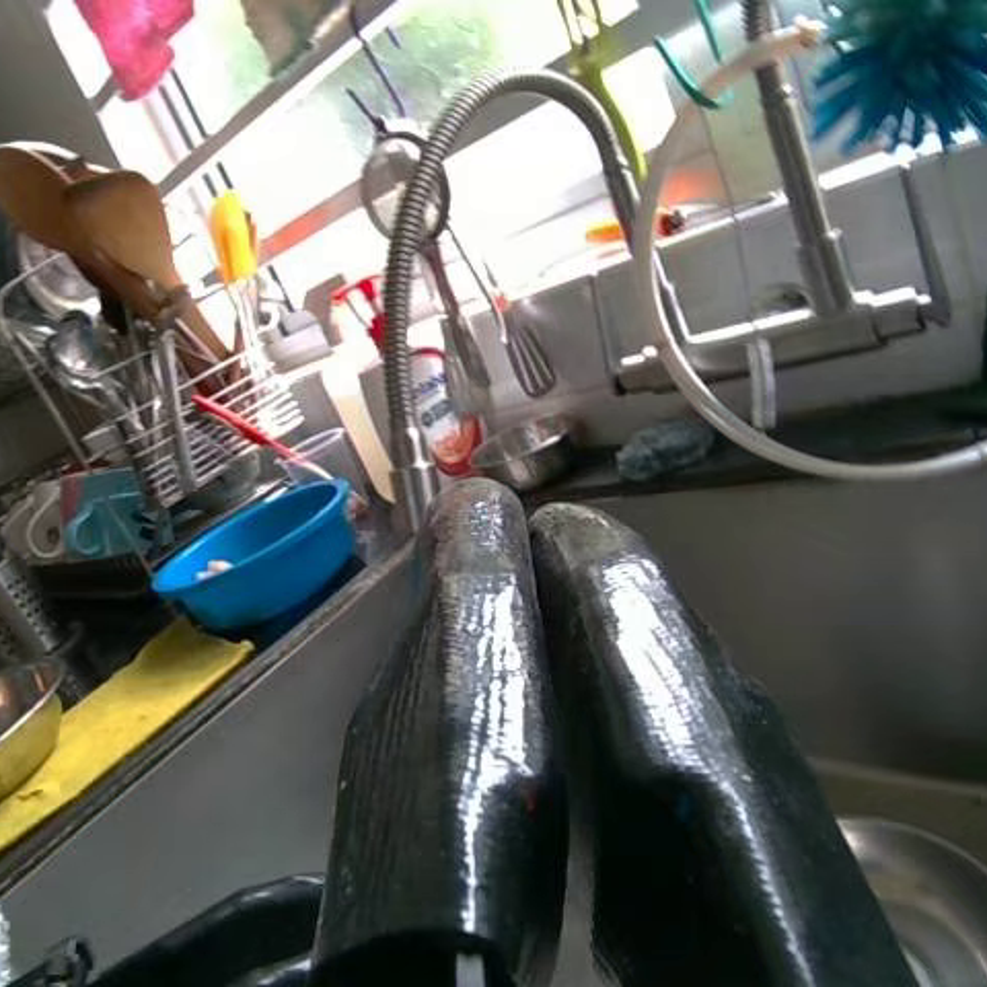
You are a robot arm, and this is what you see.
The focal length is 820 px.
the small steel bowl near <529, 453> width, estimated: 7.2 cm
range to the small steel bowl near <529, 453>: 59.1 cm
